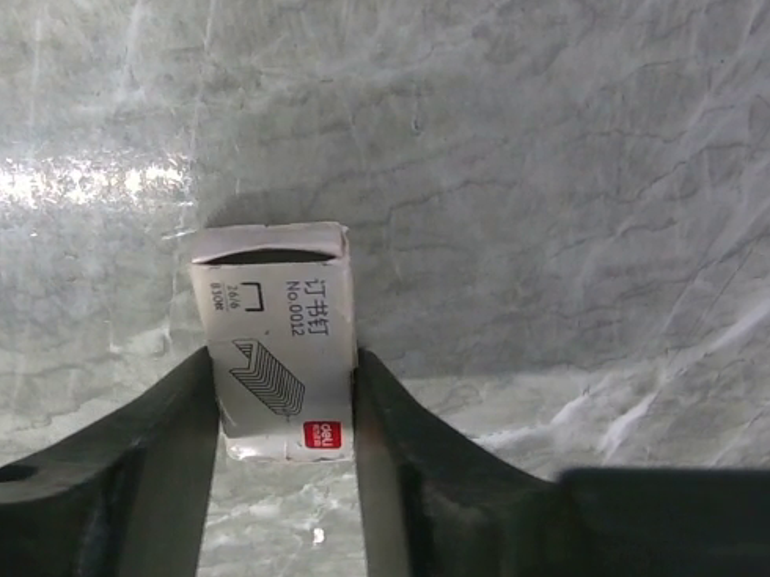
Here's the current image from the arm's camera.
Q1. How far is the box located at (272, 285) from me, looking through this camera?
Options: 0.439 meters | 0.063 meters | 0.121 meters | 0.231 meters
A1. 0.121 meters

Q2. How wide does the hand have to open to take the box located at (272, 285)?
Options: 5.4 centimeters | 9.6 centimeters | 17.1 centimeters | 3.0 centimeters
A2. 3.0 centimeters

